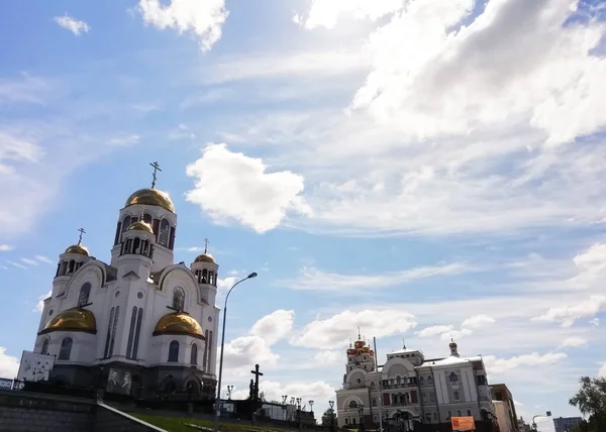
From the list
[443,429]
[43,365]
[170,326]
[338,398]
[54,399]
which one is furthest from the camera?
[338,398]

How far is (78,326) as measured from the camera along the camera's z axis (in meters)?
37.8

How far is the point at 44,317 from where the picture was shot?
4594 cm

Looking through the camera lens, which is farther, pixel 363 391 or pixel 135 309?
pixel 363 391

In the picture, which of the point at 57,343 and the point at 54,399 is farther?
the point at 57,343

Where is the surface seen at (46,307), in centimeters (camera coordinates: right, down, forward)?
(-2501, 893, 4641)

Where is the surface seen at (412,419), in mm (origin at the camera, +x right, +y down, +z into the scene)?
(12830, 23828, 55625)

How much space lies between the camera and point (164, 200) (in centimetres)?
4947

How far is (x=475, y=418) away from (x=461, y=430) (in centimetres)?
342

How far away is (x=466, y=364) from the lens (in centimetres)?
5622

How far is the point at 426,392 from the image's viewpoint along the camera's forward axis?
57.5m

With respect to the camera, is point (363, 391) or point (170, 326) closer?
point (170, 326)

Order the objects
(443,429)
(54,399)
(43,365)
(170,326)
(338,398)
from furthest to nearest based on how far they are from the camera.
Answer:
1. (338,398)
2. (443,429)
3. (170,326)
4. (43,365)
5. (54,399)

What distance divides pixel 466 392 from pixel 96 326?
135ft

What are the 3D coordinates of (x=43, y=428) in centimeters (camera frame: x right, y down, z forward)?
(-1187, 974, 2177)

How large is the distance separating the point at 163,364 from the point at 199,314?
869cm

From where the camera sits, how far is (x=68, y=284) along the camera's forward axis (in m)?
44.8

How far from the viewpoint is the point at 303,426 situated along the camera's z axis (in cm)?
3569

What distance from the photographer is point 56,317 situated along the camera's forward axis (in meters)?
39.1

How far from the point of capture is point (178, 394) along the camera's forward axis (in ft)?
116

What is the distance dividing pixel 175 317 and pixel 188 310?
508cm

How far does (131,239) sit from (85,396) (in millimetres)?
16581

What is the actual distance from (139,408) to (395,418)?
117ft
